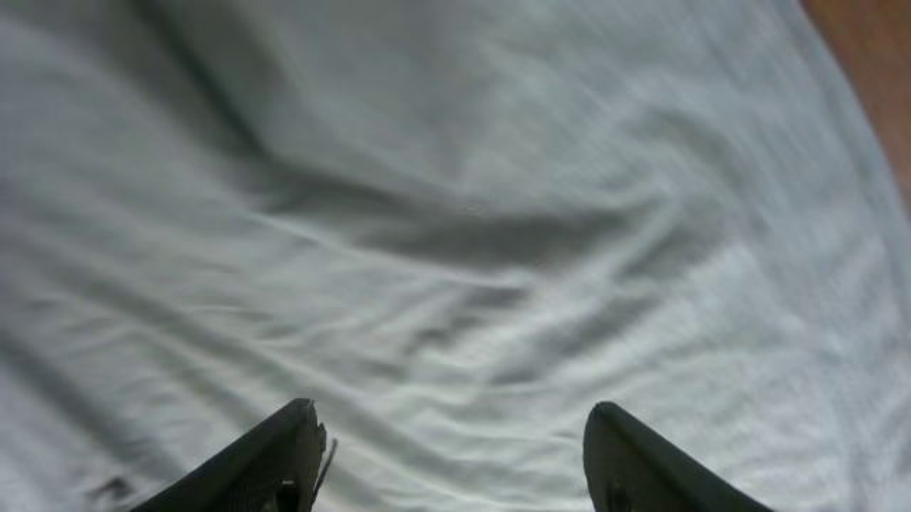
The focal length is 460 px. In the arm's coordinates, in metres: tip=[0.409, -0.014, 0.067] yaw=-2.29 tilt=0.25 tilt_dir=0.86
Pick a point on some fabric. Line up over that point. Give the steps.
Fabric: pixel (543, 212)
Where the gripper would land: (505, 267)
Offset right in the picture ≈ 0.011 m
Offset up in the picture ≈ 0.022 m
Picture right, in the arm's axes = (cos(yaw), sin(yaw)) = (cos(-2.29), sin(-2.29)) = (-0.659, -0.752)
Picture up, in the arm's axes = (-sin(yaw), cos(yaw)) = (0.752, -0.659)
Move = offset right × picture right + offset up × picture up = 0.011 × (-0.659, -0.752) + 0.022 × (0.752, -0.659) = (0.009, -0.023) m
Target = tip + move = (0.409, -0.014) + (0.009, -0.023) = (0.418, -0.037) m
Length of the move = √(0.009² + (-0.023)²) = 0.025 m
Lined up before moving (within 0.02 m)? 0.025 ≥ 0.02, so no
